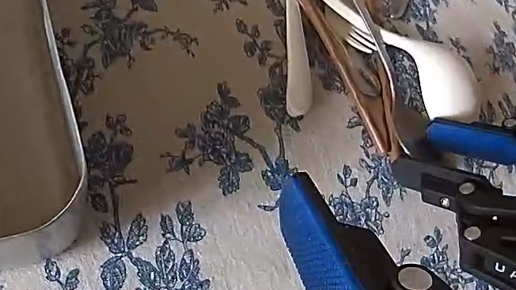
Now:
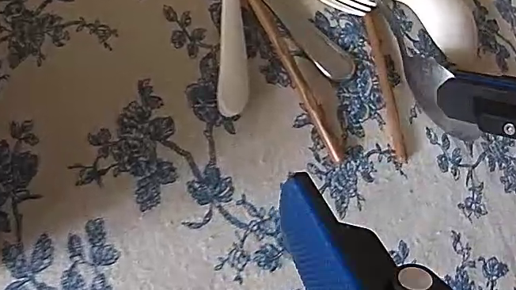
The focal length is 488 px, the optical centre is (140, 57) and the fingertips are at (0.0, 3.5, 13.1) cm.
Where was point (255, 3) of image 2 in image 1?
[314, 20]
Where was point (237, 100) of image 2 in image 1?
[302, 102]
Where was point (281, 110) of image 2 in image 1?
[336, 112]
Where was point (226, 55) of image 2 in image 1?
[292, 64]
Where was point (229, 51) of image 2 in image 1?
[294, 61]
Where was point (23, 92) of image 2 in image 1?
[115, 89]
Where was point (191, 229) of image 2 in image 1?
[265, 211]
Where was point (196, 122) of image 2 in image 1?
[267, 120]
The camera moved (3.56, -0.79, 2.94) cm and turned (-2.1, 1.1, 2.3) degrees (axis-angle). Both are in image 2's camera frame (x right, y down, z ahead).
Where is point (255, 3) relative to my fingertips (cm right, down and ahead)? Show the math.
Same point in image 1: (314, 20)
Lens distortion: too large to triangulate
Estimated depth ≈ 23.2 cm
Right of the camera = (x − centre x) × depth ÷ focal length = (255 − 140) × 23.2 ÷ 488 = 5.5 cm
Down from the camera = (y − centre y) × depth ÷ focal length = (3 − 57) × 23.2 ÷ 488 = -2.6 cm
Offset = (right, down, depth) − fingertips = (5.5, -2.6, 23.2) − (0.0, 3.5, 13.1) = (5.5, -6.1, 10.1) cm
If I closed now, would that point be between the fingertips? no
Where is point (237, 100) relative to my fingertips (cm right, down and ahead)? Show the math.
Same point in image 1: (302, 102)
Lens distortion: too large to triangulate
Estimated depth ≈ 20.8 cm
Right of the camera = (x − centre x) × depth ÷ focal length = (237 − 140) × 20.8 ÷ 488 = 4.1 cm
Down from the camera = (y − centre y) × depth ÷ focal length = (100 − 57) × 20.8 ÷ 488 = 1.8 cm
Offset = (right, down, depth) − fingertips = (4.1, 1.8, 20.8) − (0.0, 3.5, 13.1) = (4.1, -1.7, 7.7) cm
If I closed now, would that point be between the fingertips? no
